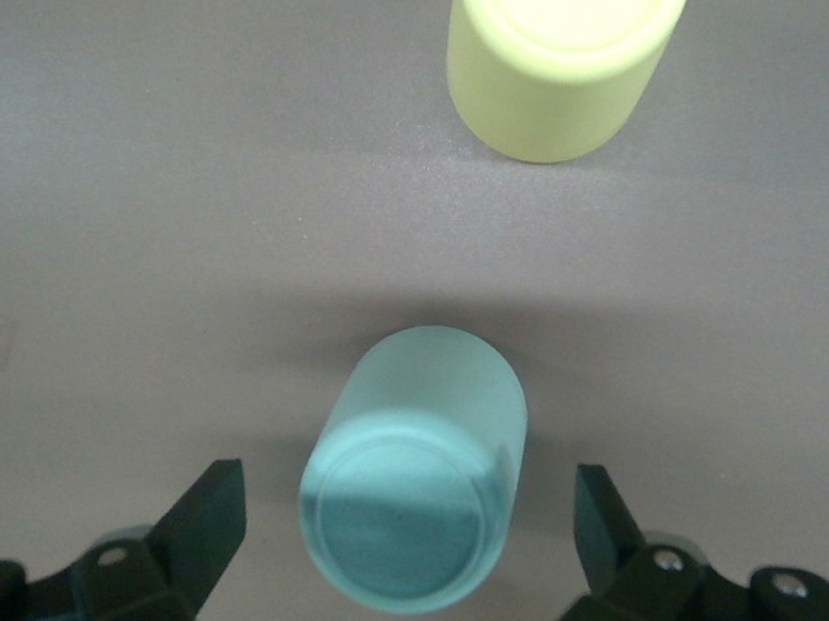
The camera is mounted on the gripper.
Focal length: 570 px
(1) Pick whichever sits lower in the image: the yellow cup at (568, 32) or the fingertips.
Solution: the fingertips
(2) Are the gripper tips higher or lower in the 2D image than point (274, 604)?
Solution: higher
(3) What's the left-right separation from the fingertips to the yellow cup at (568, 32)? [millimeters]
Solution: 38 mm to the right
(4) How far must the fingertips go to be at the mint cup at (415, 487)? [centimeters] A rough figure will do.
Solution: about 3 cm
